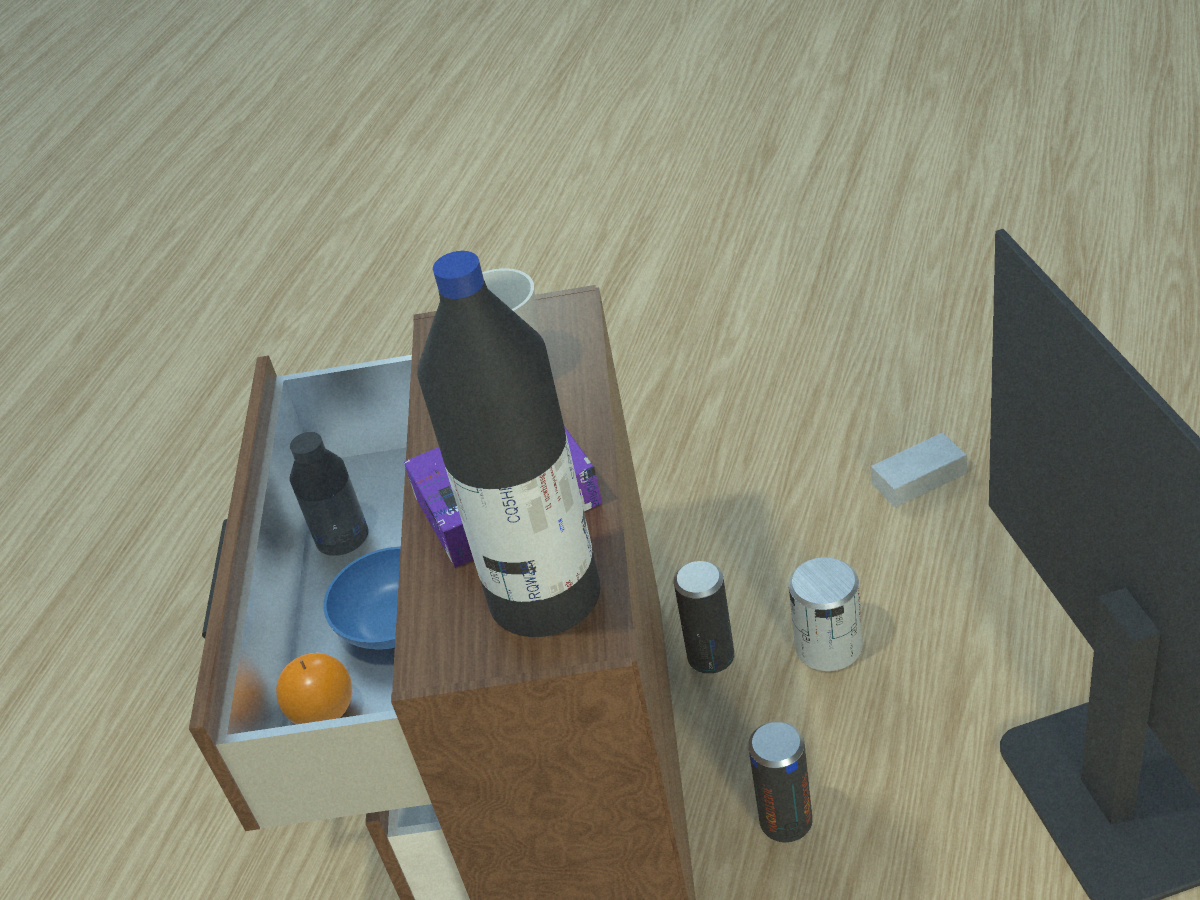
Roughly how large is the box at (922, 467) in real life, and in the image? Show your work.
True size ≈ 11.2 cm
Edges: (877, 489), (960, 449)
Apparent size = √((960 − 877)² + (489 − 449)²) = 92 px
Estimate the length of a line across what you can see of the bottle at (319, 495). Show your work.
True size ≈ 5.1 cm
Edges: (299, 503), (351, 483)
Apparent size = √((351 − 299)² + (503 − 483)²) = 56 px
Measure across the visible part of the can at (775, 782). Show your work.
True size ≈ 5.1 cm
Edges: (754, 786), (807, 778)
Apparent size = √((807 − 754)² + (786 − 778)²) = 54 px
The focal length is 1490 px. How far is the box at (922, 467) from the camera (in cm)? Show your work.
Distance = focal length × true size / apparent size = 1490 × 11.2 / 92 = 181.4 cm
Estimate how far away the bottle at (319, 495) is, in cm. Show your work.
Distance = focal length × true size / apparent size = 1490 × 5.1 / 56 = 135.7 cm
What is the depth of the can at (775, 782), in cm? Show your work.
Distance = focal length × true size / apparent size = 1490 × 5.1 / 54 = 140.7 cm
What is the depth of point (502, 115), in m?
2.655
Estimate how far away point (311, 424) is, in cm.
150.5
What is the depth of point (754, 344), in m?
2.064
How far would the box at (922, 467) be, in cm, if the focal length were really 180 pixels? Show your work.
Distance = focal length × true size / apparent size = 180 × 11.2 / 92 = 21.9 cm
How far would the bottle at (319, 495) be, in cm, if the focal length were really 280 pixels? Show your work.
Distance = focal length × true size / apparent size = 280 × 5.1 / 56 = 25.5 cm
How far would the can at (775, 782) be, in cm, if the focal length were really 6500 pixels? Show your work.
Distance = focal length × true size / apparent size = 6500 × 5.1 / 54 = 613.9 cm
